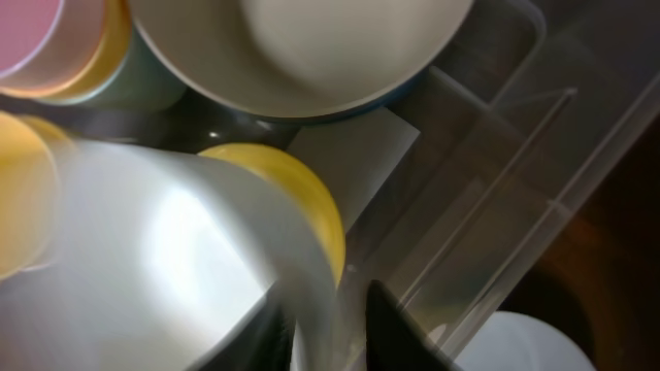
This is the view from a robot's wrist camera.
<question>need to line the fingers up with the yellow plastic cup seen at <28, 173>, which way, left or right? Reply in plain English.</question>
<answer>My answer: left.</answer>
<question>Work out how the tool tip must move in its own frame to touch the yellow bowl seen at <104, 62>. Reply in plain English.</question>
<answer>Move the gripper 10 centimeters left, 6 centimeters up and 9 centimeters forward.</answer>
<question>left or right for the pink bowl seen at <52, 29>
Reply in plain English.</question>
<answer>Looks like left.</answer>
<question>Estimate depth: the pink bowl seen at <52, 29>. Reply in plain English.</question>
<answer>It's 13 centimeters away.</answer>
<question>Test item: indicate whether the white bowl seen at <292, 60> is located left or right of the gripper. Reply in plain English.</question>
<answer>My answer: left.</answer>
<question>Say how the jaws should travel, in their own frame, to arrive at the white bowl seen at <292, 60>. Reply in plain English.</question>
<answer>Measured from the fingertips in the gripper's own frame, the white bowl seen at <292, 60> lies 2 centimeters left, 5 centimeters up and 17 centimeters forward.</answer>
